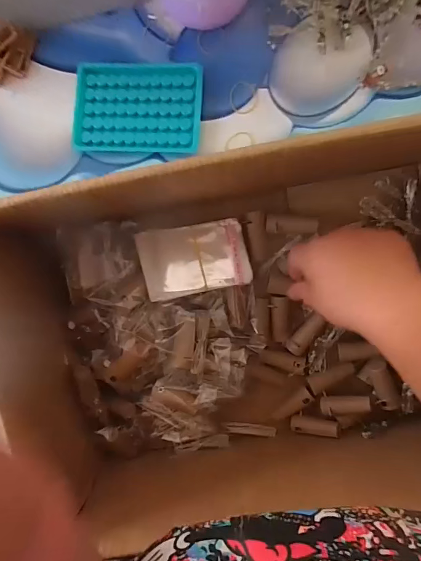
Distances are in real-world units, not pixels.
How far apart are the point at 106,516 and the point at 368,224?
35.9 cm

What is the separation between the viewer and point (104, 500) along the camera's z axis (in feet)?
1.01

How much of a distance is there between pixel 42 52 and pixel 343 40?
0.32 m

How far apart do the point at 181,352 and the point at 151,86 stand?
0.28 metres

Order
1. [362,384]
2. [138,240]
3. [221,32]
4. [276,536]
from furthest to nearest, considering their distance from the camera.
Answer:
1. [221,32]
2. [362,384]
3. [138,240]
4. [276,536]

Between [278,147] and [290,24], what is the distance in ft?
0.78

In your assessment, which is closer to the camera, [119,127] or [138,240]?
[138,240]

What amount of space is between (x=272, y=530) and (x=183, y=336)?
181 millimetres

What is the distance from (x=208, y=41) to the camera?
414mm

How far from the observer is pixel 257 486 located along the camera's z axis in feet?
1.04

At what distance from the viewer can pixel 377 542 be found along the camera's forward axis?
201mm

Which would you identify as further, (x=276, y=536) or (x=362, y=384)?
(x=362, y=384)

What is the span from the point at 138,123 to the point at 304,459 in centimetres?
38.5

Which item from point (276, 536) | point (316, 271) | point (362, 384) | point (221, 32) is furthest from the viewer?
point (221, 32)

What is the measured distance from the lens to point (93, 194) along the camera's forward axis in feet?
0.83

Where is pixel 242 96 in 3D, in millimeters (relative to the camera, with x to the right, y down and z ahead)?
(33, -190, 400)

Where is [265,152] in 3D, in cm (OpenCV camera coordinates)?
(3.5, -8.1, 24.1)

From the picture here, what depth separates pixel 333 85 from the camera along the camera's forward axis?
392 mm

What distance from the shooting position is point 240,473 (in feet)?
1.10

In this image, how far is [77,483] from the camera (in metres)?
0.34

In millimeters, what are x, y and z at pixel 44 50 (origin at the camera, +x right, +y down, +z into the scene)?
(-183, -251, 432)

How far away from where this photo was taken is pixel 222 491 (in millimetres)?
317

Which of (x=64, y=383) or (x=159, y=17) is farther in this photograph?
(x=159, y=17)
